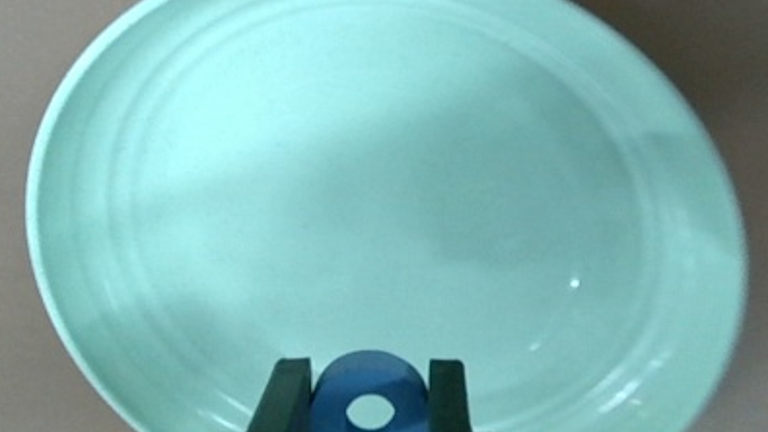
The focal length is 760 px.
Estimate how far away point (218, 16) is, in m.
0.192
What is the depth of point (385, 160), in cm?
21.3
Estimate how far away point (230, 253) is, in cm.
23.3
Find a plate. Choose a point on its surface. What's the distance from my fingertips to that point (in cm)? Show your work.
Where the fingertips would meet: at (367, 402), depth ≈ 16.4 cm
Plate: at (323, 152), depth ≈ 21.5 cm
Forward = object depth − fingertip depth = 21.5 − 16.4 = 5.1 cm
Right of the fingertips ≈ -1.5 cm
Down from the fingertips ≈ -5.2 cm
Total distance = √(forward² + right² + down²) = √(5.1² + (-1.5)² + (-5.2)²) = 7.4 cm
